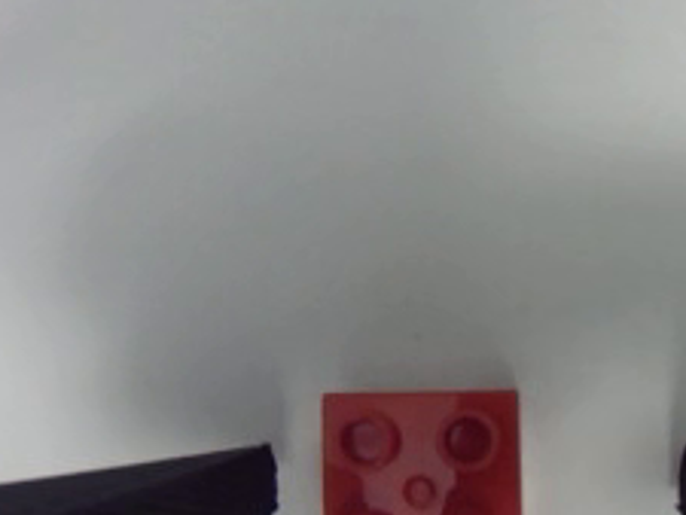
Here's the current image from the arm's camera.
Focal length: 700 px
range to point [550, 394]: 12 cm
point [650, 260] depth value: 12 cm
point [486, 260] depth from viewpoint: 13 cm
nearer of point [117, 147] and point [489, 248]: point [489, 248]
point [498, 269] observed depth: 13 cm
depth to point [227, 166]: 15 cm
